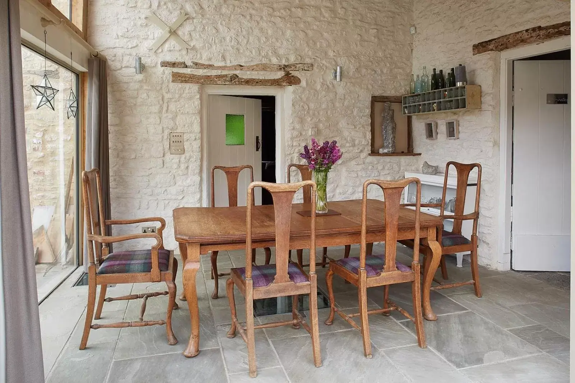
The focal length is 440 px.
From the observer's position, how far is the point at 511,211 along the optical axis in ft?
14.6

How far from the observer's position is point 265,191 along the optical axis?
829cm

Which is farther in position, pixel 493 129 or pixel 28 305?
pixel 493 129

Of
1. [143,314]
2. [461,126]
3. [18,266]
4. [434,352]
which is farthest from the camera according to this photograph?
[461,126]

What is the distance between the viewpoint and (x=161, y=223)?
3.20 metres

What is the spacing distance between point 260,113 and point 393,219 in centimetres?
376

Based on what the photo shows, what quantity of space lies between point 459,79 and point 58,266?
447 cm

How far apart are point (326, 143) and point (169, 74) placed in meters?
2.77

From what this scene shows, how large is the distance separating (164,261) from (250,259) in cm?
78

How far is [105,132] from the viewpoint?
14.9ft

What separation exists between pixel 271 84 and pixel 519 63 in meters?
2.69

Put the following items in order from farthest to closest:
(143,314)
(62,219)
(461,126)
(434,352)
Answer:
(461,126)
(62,219)
(143,314)
(434,352)

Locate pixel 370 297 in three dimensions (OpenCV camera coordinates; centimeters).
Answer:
(69, 88, 364)

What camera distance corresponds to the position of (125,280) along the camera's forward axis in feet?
8.86

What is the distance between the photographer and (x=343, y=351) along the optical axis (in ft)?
8.90

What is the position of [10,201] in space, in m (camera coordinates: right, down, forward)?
(-1.21, 0.04, 1.92)

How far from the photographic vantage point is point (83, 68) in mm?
4480

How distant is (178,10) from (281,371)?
4226 millimetres

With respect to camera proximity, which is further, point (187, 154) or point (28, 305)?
point (187, 154)

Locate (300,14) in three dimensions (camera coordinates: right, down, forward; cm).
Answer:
(16, -220, 544)

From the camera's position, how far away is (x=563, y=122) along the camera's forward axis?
4.34 meters

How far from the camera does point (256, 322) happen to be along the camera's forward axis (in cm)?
318

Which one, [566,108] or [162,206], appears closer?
[566,108]
